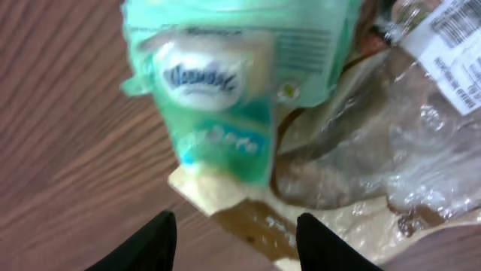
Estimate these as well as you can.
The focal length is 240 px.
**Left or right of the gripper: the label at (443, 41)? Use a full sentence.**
In the photo, the label at (443, 41) is found to the right of the gripper.

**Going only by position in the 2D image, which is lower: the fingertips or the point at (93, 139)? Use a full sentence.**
The fingertips are lower in the 2D image.

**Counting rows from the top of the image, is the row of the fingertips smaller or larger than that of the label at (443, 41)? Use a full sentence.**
The row number is larger for the fingertips.

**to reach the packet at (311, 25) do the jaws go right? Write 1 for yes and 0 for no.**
1

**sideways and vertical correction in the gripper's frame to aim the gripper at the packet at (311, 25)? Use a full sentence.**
The alignment correction needed for the packet at (311, 25) in the gripper frame is 3.0 centimeters right and 7.0 centimeters up.

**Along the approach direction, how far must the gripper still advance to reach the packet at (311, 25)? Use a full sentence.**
The approach-axis offset between the TCP and the packet at (311, 25) is 3.8 centimeters.

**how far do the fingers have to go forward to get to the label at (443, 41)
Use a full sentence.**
Along the gripper's pointing direction, the label at (443, 41) lies ahead of the fingertips by 3.5 centimeters.

